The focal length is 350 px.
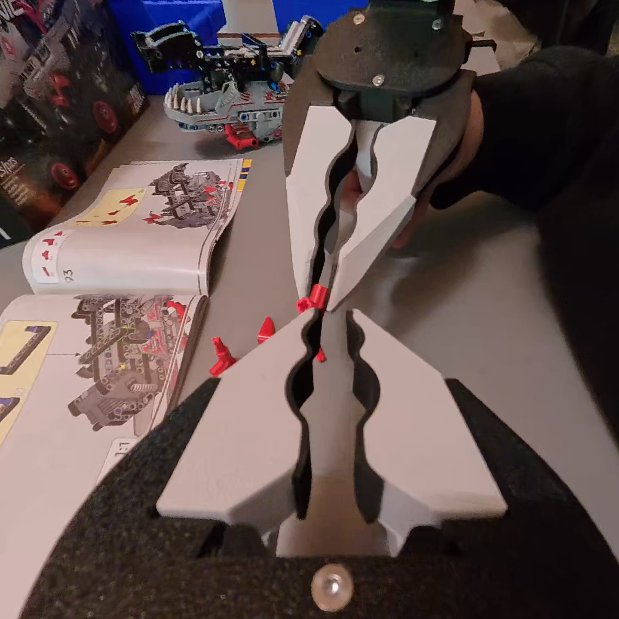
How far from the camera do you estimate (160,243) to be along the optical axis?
272mm

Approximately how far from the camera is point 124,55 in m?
0.44

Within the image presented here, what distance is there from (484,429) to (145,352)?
202mm

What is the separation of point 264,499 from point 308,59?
0.22m

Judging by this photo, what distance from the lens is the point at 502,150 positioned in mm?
237

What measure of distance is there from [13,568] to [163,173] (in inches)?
13.15

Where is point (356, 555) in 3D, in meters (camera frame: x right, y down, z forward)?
(0.021, 0.111, 0.141)

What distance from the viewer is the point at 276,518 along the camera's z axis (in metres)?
0.07

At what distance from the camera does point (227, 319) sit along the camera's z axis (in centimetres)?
24.2

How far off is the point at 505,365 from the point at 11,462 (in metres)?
0.28

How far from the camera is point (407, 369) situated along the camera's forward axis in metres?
0.10

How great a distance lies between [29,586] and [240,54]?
0.41 meters

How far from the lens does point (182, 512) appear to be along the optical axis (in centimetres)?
6.2

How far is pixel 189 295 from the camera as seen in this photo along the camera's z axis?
0.25 m

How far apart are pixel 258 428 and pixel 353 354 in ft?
0.18

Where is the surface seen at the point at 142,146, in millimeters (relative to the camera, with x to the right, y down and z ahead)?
(-179, -172, 417)

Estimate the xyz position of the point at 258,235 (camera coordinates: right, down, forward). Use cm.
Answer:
(-4.0, -5.8, 29.9)

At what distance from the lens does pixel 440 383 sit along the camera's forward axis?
0.09 metres
